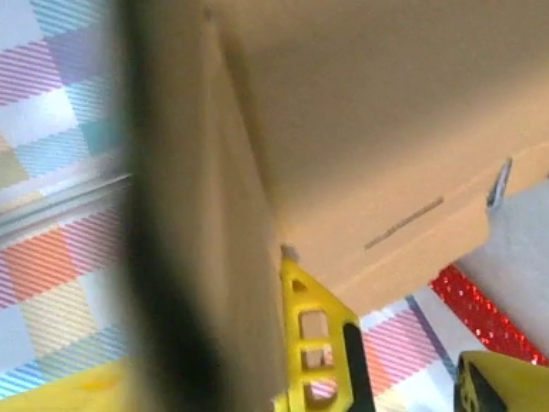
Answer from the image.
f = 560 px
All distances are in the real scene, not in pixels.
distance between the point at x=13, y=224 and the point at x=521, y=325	70.6 centimetres
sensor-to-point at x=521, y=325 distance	59.9 centimetres
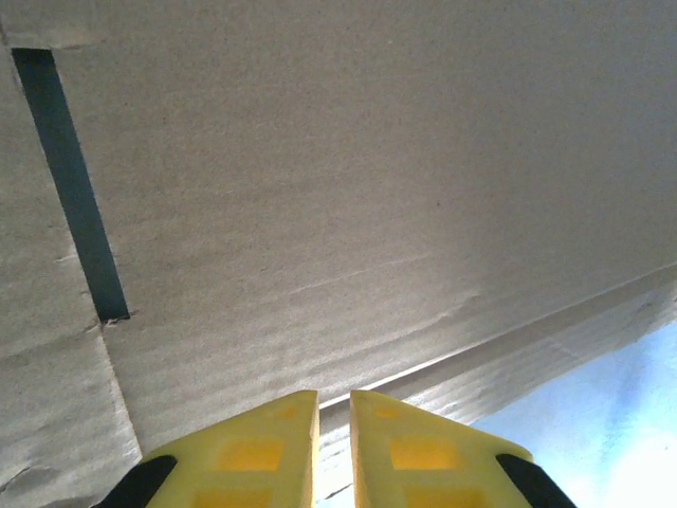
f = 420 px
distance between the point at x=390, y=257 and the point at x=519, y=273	6.6 centimetres
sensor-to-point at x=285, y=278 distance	12.3 centimetres
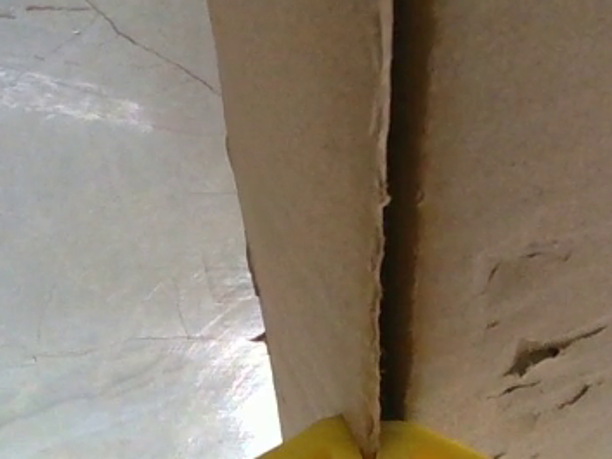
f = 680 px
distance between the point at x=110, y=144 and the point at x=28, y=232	2.6 centimetres
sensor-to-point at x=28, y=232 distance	14.3 centimetres
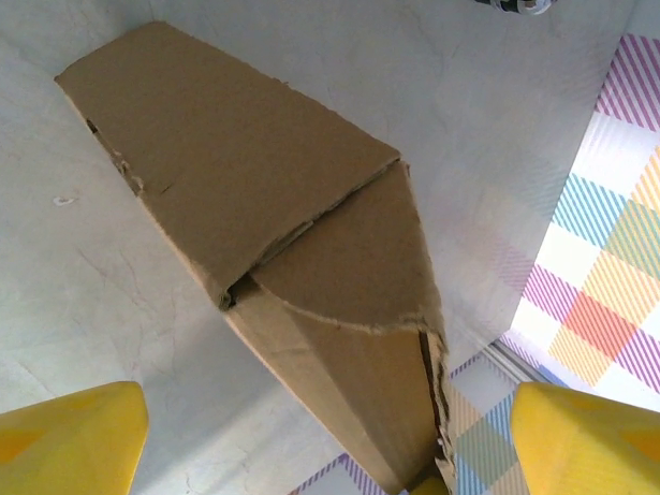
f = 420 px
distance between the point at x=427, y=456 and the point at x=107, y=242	23.3 centimetres
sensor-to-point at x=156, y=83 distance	15.4 centimetres
